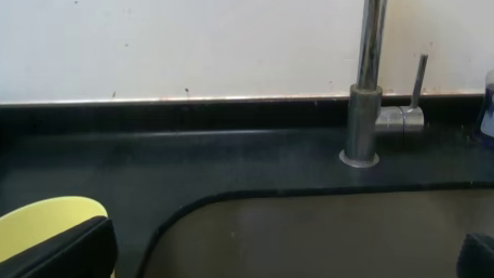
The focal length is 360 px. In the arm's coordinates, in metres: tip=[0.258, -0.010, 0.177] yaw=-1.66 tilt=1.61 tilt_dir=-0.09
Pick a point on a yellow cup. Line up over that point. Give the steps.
Yellow cup: pixel (42, 223)
Going straight down, the gripper lands: below the picture
Gap right in the picture ≈ -0.177 m
Gap up in the picture ≈ 0.114 m
Picture right, in the arm's axes = (cos(yaw), sin(yaw)) = (cos(-1.66), sin(-1.66)) = (-0.089, -0.996)
Picture up, in the arm's axes = (-sin(yaw), cos(yaw)) = (0.996, -0.089)
Move = gap right × picture right + gap up × picture up = -0.177 × (-0.089, -0.996) + 0.114 × (0.996, -0.089) = (0.129, 0.166) m
New position = tip + move = (0.258, -0.010) + (0.129, 0.166) = (0.387, 0.156) m
Length of the move = √(0.129² + 0.166²) = 0.210 m
Already lined up (within 0.02 m)? 0.210 ≥ 0.02, so no
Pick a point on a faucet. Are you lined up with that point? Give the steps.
Faucet: pixel (375, 51)
Going straight down, the gripper lands: below the picture
Gap right in the picture ≈ 0.092 m
Gap up in the picture ≈ 0.316 m
Picture right, in the arm's axes = (cos(yaw), sin(yaw)) = (cos(-1.66), sin(-1.66)) = (-0.089, -0.996)
Picture up, in the arm's axes = (-sin(yaw), cos(yaw)) = (0.996, -0.089)
Move = gap right × picture right + gap up × picture up = 0.092 × (-0.089, -0.996) + 0.316 × (0.996, -0.089) = (0.307, -0.120) m
New position = tip + move = (0.258, -0.010) + (0.307, -0.120) = (0.565, -0.130) m
Length of the move = √(0.307² + (-0.120)²) = 0.330 m
Lined up (within 0.02 m)? 0.330 ≥ 0.02, so no
